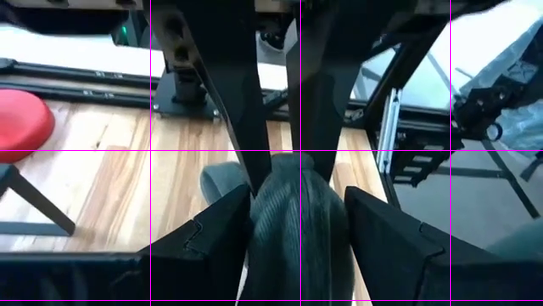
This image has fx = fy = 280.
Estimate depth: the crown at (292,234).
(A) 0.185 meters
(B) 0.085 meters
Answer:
B
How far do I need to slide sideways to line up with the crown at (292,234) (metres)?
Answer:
Left: 0.004 meters.
